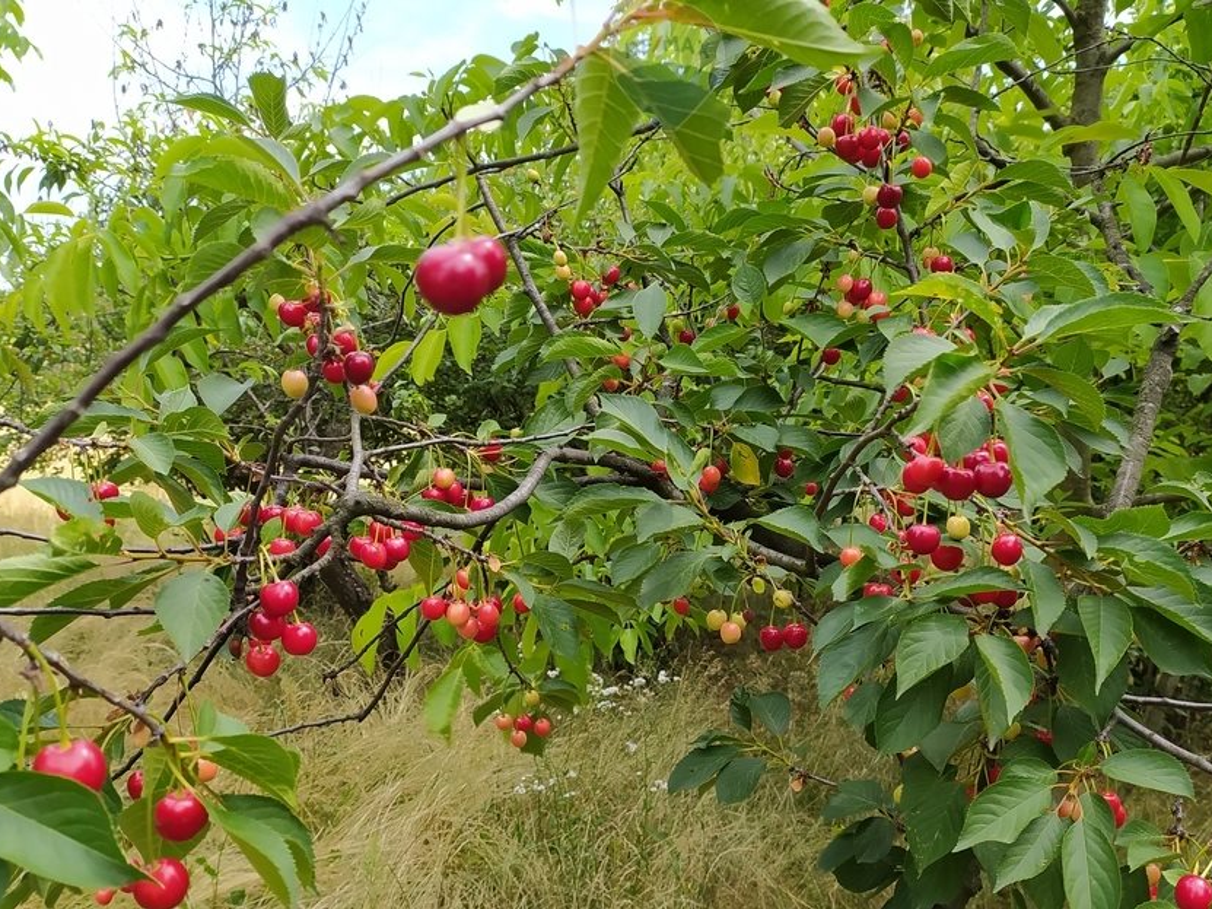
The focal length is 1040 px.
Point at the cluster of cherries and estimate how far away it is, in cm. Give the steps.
Position in the image: (165, 819)
Edge pixels: (70, 740), (188, 889)
Apparent size = √((188 - 70)² + (889 - 740)²) = 190 px
True size ≈ 6.1 cm
Depth = focal length · true size / apparent size = 1040 · 6.1 / 190 = 33.4 cm
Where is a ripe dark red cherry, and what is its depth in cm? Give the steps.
Position in the image: (461, 273)
Edge pixels: (419, 291), (505, 256)
Apparent size = √((505 - 419)² + (291 - 256)²) = 93 px
True size ≈ 2.3 cm
Depth = focal length · true size / apparent size = 1040 · 2.3 / 93 = 25.7 cm
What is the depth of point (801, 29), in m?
0.27
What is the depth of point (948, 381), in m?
0.39
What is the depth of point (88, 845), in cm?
26.7
